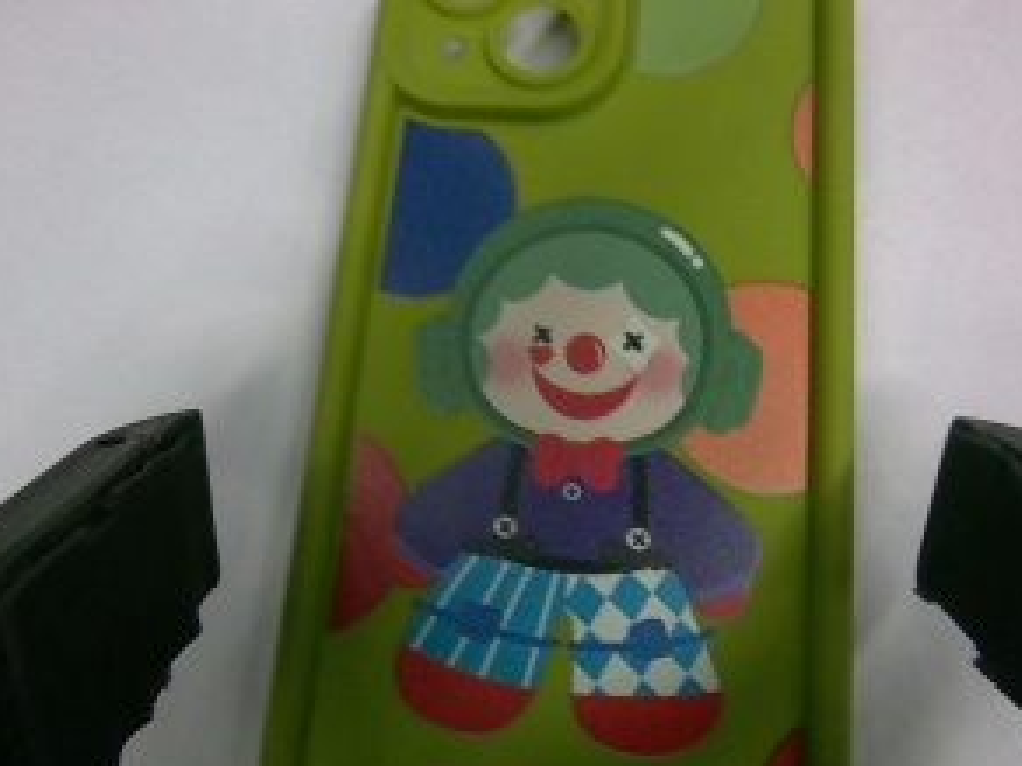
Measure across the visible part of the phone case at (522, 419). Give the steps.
True size ≈ 7.5 cm
Edge pixels: (316, 419), (848, 419)
Size in the image = 848 - 316 = 532 px
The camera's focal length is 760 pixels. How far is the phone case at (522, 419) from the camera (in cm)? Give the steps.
Distance = focal length · true size / size in the image = 760 · 7.5 / 532 = 10.7 cm
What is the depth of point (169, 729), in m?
0.115
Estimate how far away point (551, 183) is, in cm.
11.6
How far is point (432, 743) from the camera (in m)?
0.099
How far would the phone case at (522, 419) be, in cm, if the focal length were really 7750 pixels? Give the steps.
Distance = focal length · true size / size in the image = 7750 · 7.5 / 532 = 109.3 cm
